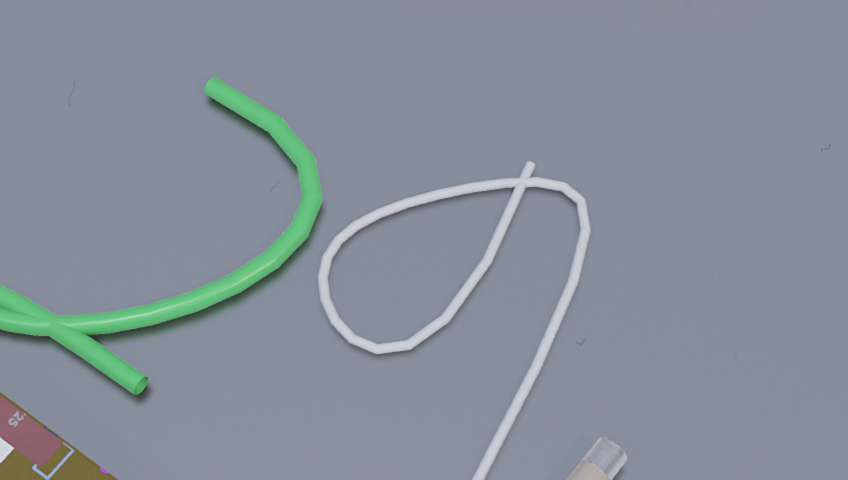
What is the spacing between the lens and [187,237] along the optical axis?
0.56 meters

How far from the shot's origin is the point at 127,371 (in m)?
0.53

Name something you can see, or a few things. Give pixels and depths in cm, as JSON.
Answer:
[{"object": "battery", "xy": [600, 462], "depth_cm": 50.8}]

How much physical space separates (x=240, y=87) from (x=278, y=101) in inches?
0.58

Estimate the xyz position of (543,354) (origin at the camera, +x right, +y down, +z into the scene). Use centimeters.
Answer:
(3.7, 3.6, 53.4)

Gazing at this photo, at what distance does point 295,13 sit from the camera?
605 mm

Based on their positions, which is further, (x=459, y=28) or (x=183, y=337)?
(x=459, y=28)

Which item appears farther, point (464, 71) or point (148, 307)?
point (464, 71)

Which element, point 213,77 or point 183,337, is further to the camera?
point 213,77

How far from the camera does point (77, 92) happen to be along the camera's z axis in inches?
23.22

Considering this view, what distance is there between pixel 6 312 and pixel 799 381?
0.819 ft

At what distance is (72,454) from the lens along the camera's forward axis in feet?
1.62

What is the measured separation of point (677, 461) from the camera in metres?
0.52

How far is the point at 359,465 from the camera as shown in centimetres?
52.0

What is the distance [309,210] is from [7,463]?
0.13 m

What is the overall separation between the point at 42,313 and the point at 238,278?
0.205ft

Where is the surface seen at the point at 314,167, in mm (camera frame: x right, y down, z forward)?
(-36, -24, 566)

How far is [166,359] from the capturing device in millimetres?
539
